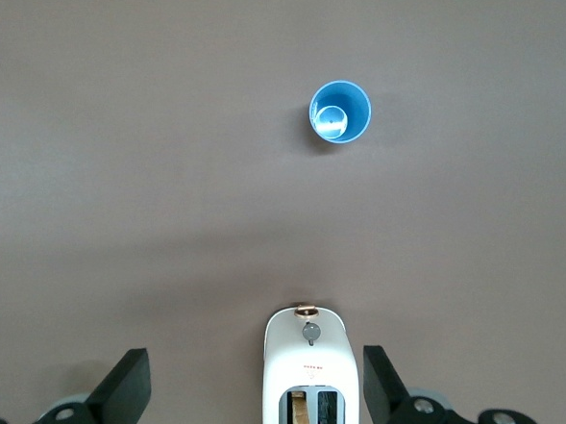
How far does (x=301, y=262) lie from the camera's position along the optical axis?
2.080 ft

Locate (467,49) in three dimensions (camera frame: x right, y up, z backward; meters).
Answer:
(0.291, 0.256, -0.588)

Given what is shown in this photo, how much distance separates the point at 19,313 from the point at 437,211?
0.755 metres

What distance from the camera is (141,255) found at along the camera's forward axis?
0.638 meters

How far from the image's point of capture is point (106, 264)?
642 millimetres

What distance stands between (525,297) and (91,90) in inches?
31.82

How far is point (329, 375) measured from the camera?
1.594 feet

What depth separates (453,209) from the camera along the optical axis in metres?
0.618

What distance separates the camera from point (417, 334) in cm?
64.5

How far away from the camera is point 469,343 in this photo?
0.645m

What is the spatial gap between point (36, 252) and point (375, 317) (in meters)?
0.603

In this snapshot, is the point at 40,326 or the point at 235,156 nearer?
the point at 235,156

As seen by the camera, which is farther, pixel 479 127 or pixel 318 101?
pixel 479 127

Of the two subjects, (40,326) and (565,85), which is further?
(40,326)

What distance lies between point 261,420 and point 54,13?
77.7 cm

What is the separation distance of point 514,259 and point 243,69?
1.807 feet

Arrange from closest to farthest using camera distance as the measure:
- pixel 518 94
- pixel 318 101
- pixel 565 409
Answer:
pixel 318 101 < pixel 518 94 < pixel 565 409

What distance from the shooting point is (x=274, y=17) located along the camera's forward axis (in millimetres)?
589

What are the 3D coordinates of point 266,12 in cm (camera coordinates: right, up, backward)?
(-2.6, 31.5, -58.8)

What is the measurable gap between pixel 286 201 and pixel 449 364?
40.8 centimetres

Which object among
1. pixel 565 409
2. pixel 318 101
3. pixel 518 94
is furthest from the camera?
pixel 565 409

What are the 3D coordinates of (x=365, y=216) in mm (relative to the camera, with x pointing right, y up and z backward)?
(138, -8, -623)

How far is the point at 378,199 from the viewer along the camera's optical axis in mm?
619
